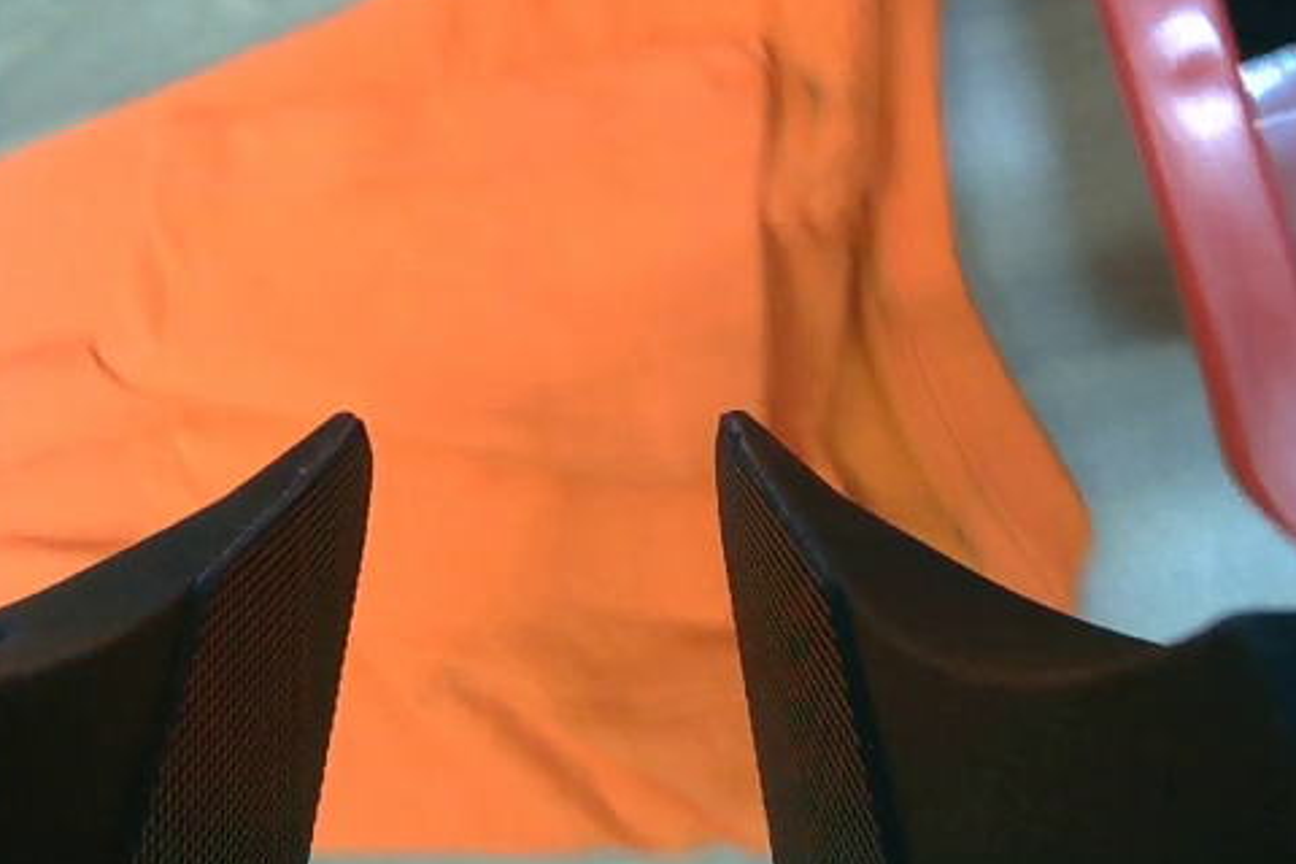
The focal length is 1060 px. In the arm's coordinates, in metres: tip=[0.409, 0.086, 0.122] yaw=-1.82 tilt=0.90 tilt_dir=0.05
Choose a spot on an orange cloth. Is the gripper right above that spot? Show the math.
Orange cloth: at (460, 211)
Where the gripper would land: (695, 373)
Offset right in the picture ≈ -0.057 m
Offset up in the picture ≈ 0.037 m
Picture right, in the arm's axes = (cos(yaw), sin(yaw)) = (cos(-1.82), sin(-1.82)) = (-0.247, -0.969)
Picture up, in the arm's axes = (-sin(yaw), cos(yaw)) = (0.969, -0.247)
Move = offset right × picture right + offset up × picture up = -0.057 × (-0.247, -0.969) + 0.037 × (0.969, -0.247) = (0.050, 0.046) m
Goal = tip + move = (0.409, 0.086) + (0.050, 0.046) = (0.459, 0.132) m
Length of the move = √(0.050² + 0.046²) = 0.068 m
Lined up (within 0.02 m)? 0.068 ≥ 0.02, so no
